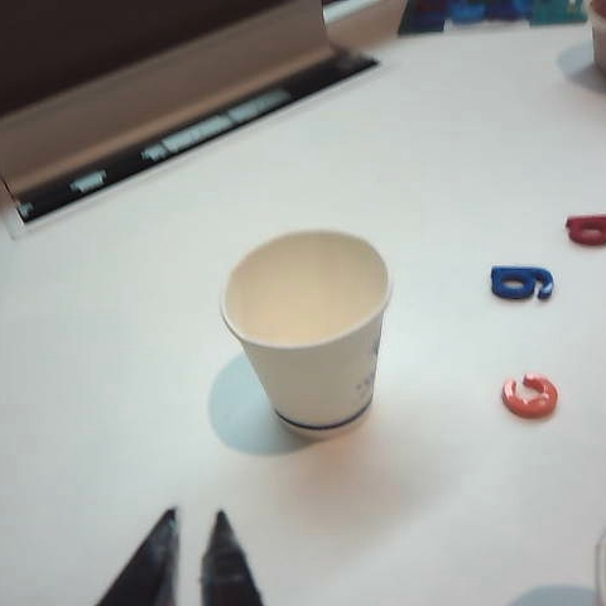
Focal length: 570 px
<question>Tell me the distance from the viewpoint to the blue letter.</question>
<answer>13.0 inches</answer>
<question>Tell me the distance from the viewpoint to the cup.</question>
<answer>11.6 inches</answer>
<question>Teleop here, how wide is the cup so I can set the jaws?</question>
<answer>2.6 inches</answer>
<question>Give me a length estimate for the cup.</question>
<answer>3.7 inches</answer>
